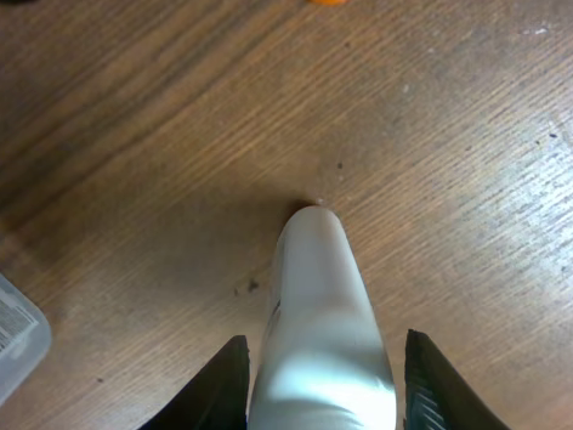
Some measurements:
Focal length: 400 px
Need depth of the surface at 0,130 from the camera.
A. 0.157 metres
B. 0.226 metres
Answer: A
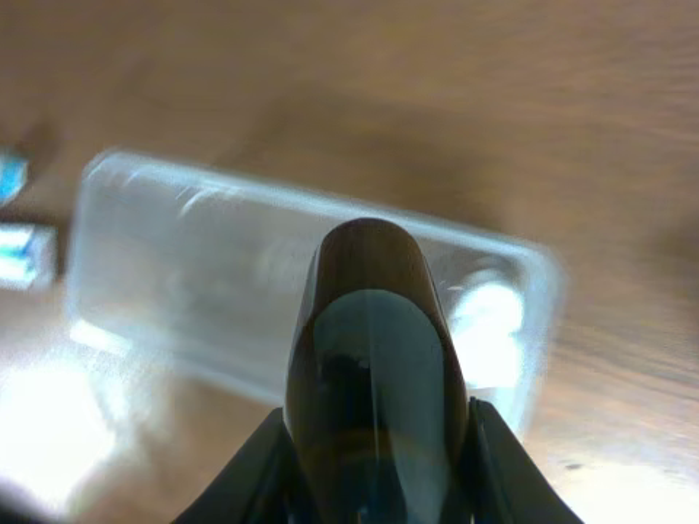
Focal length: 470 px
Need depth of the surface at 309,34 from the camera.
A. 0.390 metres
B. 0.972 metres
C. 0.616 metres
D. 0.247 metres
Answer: A
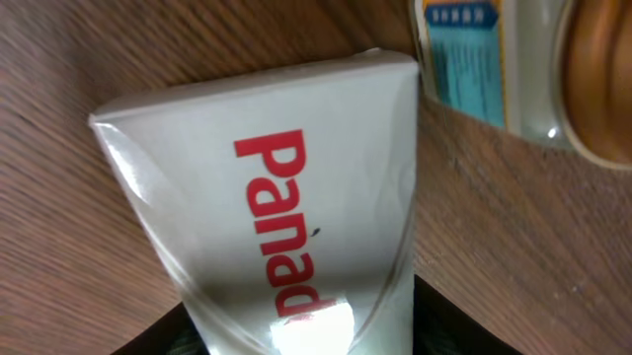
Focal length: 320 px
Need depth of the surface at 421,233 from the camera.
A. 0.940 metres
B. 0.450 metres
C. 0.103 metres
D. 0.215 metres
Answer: C
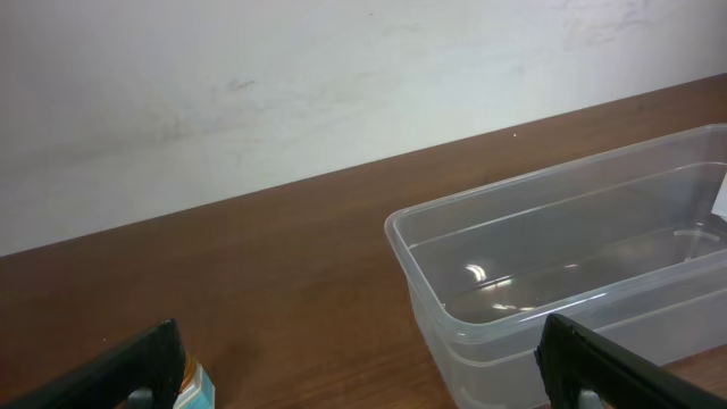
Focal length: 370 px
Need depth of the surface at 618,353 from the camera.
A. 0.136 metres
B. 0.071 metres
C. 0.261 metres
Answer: B
